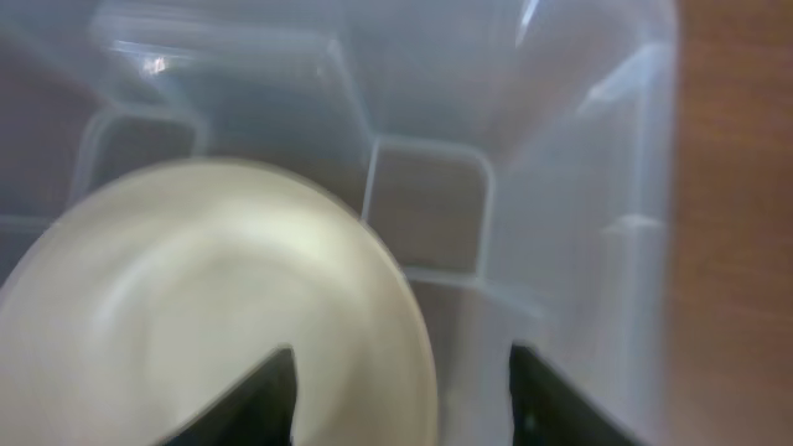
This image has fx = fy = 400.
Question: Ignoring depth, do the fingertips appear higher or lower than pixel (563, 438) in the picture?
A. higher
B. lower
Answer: A

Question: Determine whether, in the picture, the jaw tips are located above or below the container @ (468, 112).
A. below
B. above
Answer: A

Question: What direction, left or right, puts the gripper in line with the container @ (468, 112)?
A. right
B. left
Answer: A

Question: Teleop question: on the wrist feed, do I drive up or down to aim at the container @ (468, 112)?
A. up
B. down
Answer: A

